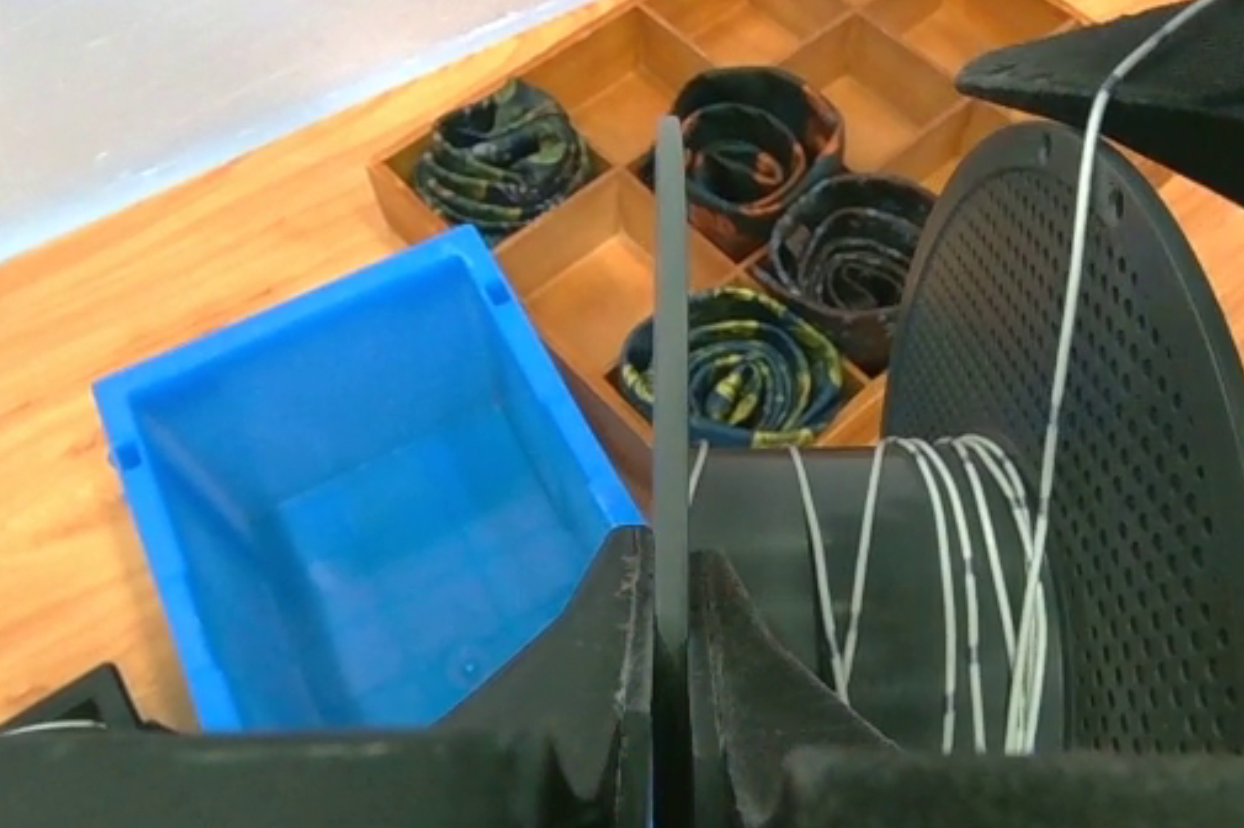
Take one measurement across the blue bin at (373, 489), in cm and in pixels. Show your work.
Real size ~ 14.8 cm
Edge pixels: (162, 595), (579, 418)
Size in pixels = sqrt((579 - 162)**2 + (595 - 418)**2) = 453 px
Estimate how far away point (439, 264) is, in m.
0.41
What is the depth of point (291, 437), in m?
0.45
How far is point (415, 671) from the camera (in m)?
0.44
